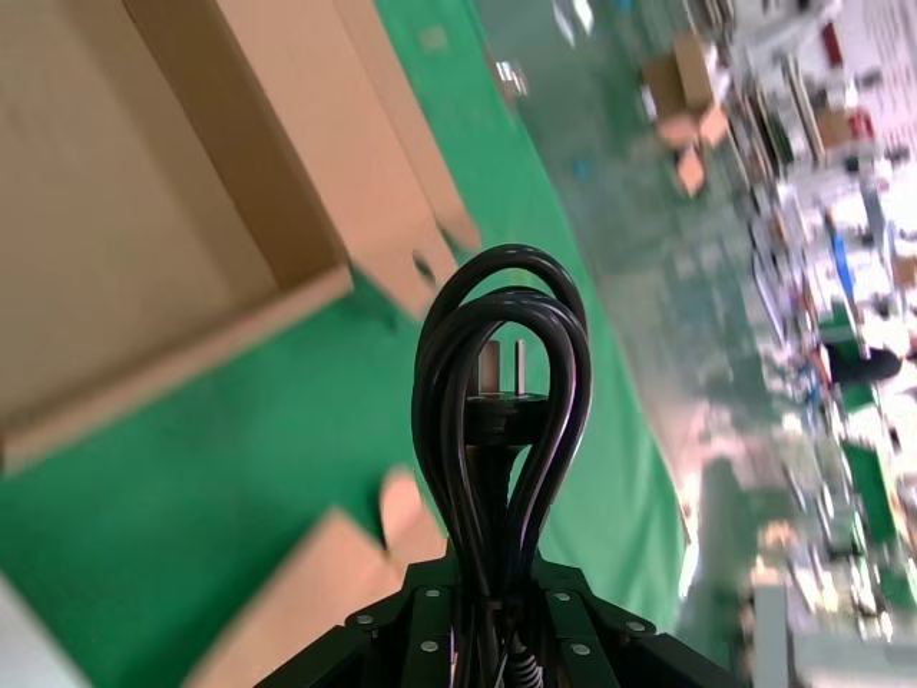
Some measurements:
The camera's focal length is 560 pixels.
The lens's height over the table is 10.3 in.
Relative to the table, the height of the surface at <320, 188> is 1.7 in.
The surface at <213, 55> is 1.2 in above the table.
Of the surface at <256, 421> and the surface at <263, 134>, the surface at <263, 134> is higher.
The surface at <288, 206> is 1.0 in above the table.
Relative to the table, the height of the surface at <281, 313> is 1.6 in.
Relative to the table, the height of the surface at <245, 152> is 0.7 in.
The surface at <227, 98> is 1.0 in above the table.
